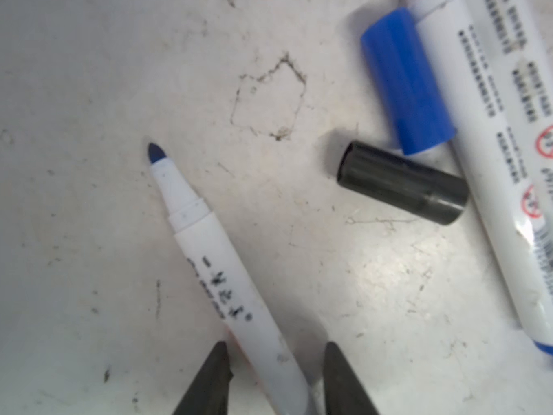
Operator: How far away does pixel (470, 135) sit from the point where this was shot? (Unit: cm)
Robot: about 7.4 cm
Operator: How far away does pixel (294, 39) sit from the point where this was shot? (Unit: cm)
Robot: about 8.0 cm
Operator: How far away does pixel (264, 59) sit from the point where this was shot? (Unit: cm)
Robot: about 8.1 cm
Operator: How far away does pixel (345, 342) sit from the point where this was shot? (Unit: cm)
Robot: about 9.8 cm
Operator: How far away does pixel (310, 398) sit from the point where this was shot? (Unit: cm)
Robot: about 9.4 cm
Operator: How far away does pixel (120, 143) sit from the point where this was shot? (Unit: cm)
Robot: about 8.6 cm
